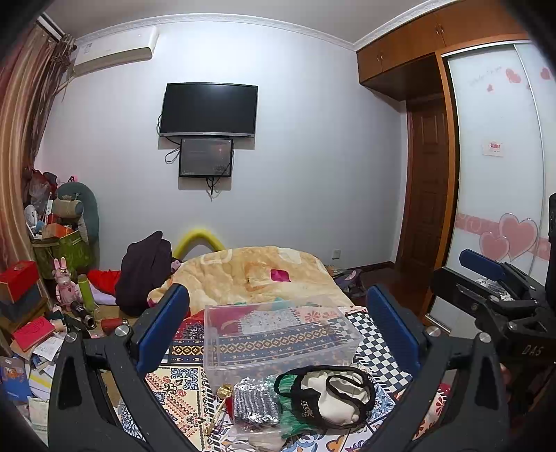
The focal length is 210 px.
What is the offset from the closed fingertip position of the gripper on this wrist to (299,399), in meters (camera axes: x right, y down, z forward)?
(0.025, 0.180, 0.067)

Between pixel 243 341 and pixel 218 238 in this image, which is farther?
pixel 218 238

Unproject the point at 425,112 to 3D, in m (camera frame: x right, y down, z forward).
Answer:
(1.599, -1.223, 1.680)

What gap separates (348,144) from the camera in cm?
186.7

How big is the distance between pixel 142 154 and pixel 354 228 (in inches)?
80.62

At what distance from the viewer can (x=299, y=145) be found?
172.1 centimetres

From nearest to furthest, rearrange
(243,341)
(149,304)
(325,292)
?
(243,341) < (149,304) < (325,292)

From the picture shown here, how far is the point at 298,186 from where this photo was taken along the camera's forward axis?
1.798 meters

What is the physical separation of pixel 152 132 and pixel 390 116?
239.1 cm

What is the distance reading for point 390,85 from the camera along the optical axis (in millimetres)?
1630

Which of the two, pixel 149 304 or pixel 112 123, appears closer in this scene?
pixel 149 304

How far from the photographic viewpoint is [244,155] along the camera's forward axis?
5.242 ft

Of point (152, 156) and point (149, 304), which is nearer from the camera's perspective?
point (149, 304)

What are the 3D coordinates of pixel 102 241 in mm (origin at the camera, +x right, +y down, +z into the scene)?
(-1472, 139, 1331)

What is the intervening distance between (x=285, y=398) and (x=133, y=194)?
168.7 cm

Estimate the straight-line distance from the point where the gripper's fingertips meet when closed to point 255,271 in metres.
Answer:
0.794

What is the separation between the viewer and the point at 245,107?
1.442m

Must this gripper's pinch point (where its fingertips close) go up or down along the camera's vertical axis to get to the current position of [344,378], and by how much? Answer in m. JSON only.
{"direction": "down", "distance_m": 0.178}

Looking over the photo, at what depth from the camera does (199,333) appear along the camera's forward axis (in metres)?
0.453

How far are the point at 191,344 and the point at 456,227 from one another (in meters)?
1.531

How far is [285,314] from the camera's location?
0.431 meters

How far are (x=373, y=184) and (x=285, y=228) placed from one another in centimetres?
105.7

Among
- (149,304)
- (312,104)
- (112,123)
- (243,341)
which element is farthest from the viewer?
(312,104)

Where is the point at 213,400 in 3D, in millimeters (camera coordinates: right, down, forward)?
(-101, 274, 239)

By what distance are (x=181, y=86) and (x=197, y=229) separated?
1146mm

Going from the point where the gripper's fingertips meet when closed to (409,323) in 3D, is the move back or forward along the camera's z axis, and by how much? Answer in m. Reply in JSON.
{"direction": "back", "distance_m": 0.059}

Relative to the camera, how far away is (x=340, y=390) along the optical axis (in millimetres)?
222
